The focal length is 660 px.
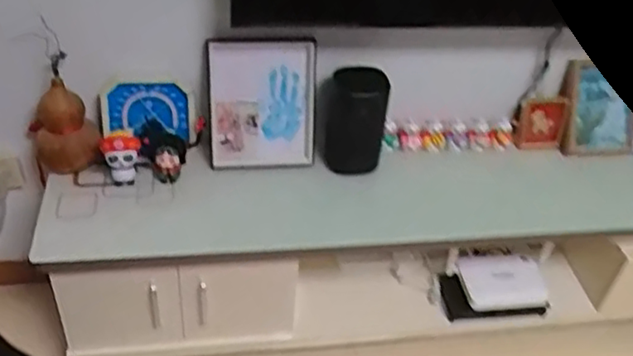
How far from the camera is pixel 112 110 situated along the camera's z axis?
1424mm

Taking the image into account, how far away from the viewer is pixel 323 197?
151.1 cm

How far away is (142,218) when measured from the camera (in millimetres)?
1415

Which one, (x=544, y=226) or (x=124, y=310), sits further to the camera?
(x=544, y=226)

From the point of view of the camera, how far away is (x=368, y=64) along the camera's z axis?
1411 millimetres

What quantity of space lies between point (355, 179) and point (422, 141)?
180mm

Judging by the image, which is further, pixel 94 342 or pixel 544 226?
pixel 544 226

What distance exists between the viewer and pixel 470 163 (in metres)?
1.53

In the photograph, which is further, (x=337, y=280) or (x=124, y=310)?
(x=337, y=280)

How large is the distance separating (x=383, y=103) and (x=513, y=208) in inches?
17.31

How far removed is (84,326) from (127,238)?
0.677ft

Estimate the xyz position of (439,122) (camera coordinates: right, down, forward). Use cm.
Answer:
(28.4, -12.7, 151.5)

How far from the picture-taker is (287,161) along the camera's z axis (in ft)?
4.81

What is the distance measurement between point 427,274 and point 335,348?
292mm

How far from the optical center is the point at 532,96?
1.51 meters

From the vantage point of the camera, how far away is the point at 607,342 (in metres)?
1.71

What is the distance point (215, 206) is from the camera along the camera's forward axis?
1463mm

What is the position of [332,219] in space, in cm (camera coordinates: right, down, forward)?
(3.8, 9.7, 152.9)

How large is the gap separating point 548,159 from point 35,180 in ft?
4.05

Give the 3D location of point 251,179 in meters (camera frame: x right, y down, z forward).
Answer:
(-0.145, 0.003, 1.466)

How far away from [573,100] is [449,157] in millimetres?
310
